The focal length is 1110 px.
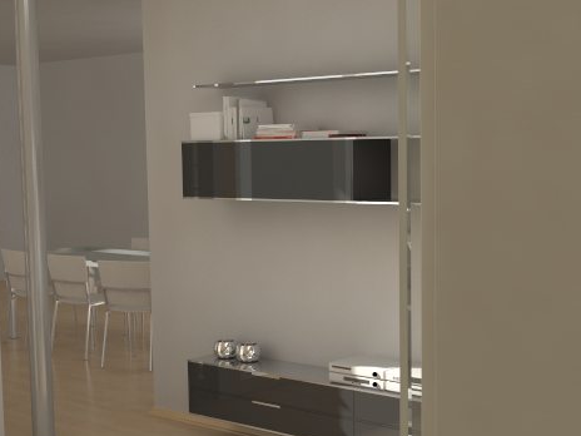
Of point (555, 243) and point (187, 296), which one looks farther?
point (187, 296)

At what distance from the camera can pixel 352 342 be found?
5697 millimetres

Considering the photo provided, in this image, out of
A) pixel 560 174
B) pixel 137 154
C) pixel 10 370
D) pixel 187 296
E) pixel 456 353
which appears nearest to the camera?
pixel 560 174

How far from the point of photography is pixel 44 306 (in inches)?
239

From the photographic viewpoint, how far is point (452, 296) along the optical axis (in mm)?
380

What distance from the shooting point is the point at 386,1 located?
17.8 feet

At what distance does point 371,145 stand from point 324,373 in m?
1.20

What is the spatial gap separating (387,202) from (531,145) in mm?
4776

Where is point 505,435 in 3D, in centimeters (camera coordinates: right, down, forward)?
(7, 7, 37)

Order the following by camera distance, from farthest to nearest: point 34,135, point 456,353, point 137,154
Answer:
point 137,154, point 34,135, point 456,353

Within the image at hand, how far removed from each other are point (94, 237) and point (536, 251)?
13179mm

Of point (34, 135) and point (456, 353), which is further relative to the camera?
point (34, 135)

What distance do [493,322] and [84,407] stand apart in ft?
22.5

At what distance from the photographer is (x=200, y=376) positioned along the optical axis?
606 cm

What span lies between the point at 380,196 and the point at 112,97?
8011 millimetres

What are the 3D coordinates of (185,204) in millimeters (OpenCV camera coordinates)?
(-611, -75, 6498)

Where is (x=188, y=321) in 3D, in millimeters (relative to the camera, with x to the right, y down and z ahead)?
(-603, 612, 6546)

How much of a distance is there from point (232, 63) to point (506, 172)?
588cm

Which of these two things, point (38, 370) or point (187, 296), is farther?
point (187, 296)

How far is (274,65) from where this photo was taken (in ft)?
19.5

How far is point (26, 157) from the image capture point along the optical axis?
5.99 m

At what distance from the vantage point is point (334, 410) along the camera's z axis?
5.41 meters

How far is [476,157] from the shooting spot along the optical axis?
1.22 ft
